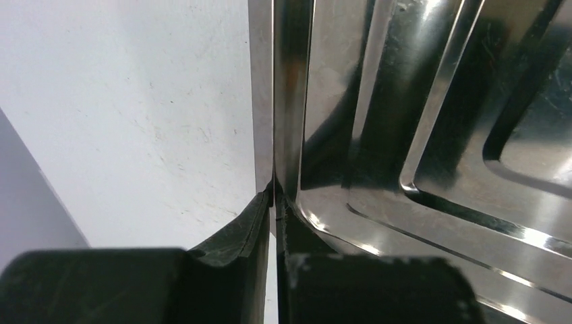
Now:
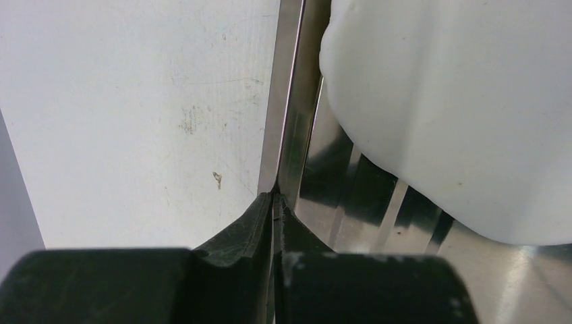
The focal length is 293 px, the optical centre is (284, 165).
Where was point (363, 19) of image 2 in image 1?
out of view
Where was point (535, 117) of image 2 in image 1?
out of view
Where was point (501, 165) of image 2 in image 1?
out of view
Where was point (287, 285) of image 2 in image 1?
on the gripper
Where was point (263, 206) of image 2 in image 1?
on the gripper
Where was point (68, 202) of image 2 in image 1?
[14, 60]
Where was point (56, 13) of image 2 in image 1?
out of view
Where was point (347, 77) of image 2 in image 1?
out of view
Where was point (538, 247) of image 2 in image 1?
out of view
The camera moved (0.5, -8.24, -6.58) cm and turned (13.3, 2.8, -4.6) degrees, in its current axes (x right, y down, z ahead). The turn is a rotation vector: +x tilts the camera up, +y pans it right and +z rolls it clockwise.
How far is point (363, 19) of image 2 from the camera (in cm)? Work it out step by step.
Same point in image 1: out of view, so can't triangulate
Depth ≈ 9.7 cm
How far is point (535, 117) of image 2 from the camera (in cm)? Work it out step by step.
Same point in image 1: out of view, so can't triangulate
Depth ≈ 9.1 cm
